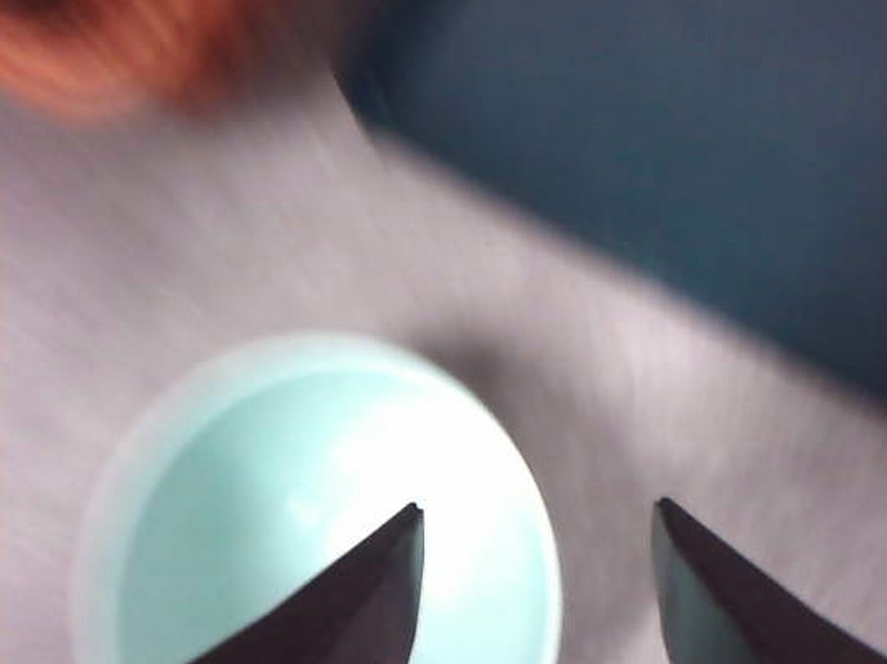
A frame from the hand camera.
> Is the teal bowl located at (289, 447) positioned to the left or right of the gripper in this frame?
left
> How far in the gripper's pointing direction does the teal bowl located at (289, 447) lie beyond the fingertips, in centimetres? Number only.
8.9
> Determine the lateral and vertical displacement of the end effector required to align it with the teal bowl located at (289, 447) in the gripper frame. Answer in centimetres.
7.2 left and 3.4 down
